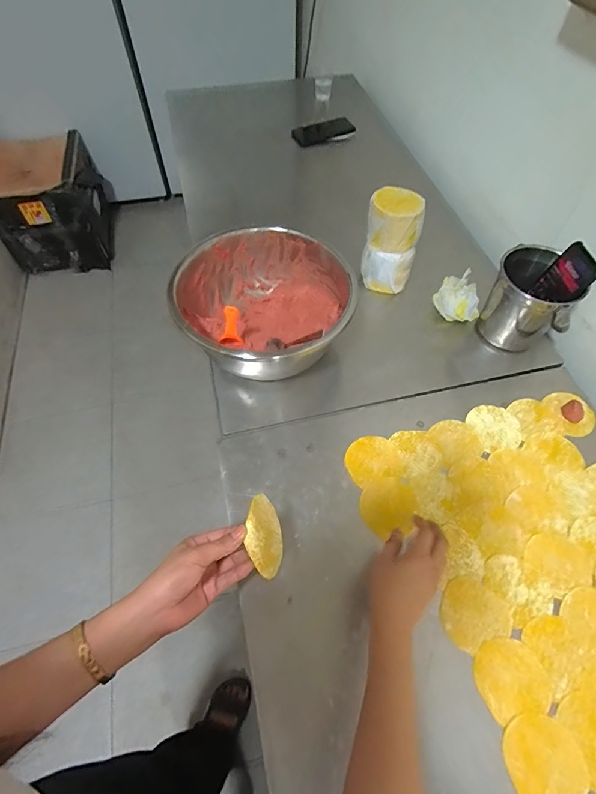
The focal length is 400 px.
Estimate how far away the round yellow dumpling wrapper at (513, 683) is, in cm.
46.9
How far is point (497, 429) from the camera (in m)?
0.638
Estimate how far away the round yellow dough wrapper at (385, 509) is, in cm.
56.5
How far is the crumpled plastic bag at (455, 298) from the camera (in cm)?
74.8
